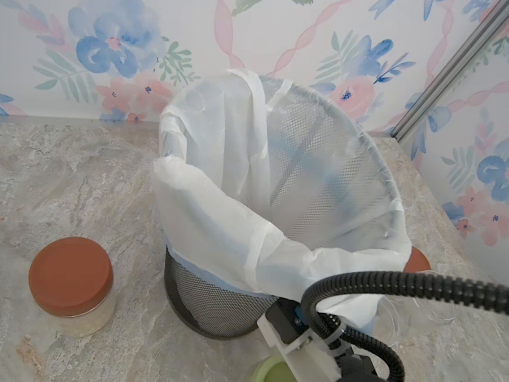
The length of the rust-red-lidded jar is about 12 cm.
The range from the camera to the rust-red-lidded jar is 32 cm.
